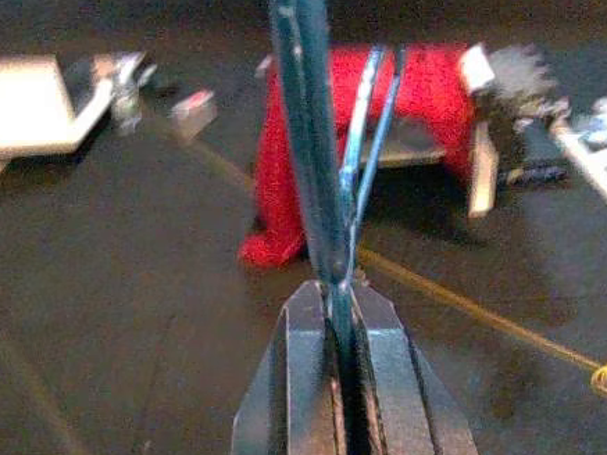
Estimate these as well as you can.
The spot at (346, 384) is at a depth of 8.2 centimeters.
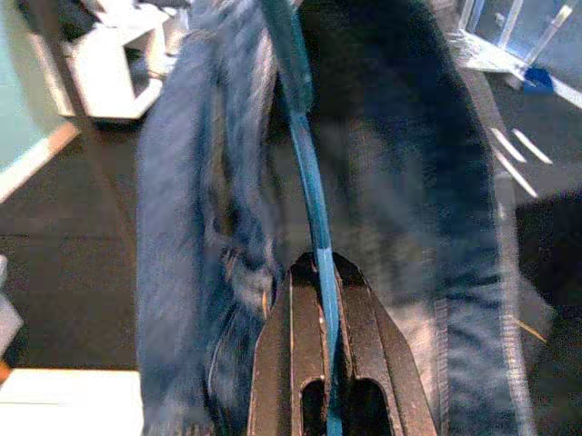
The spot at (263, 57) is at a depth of 9.8 centimeters.
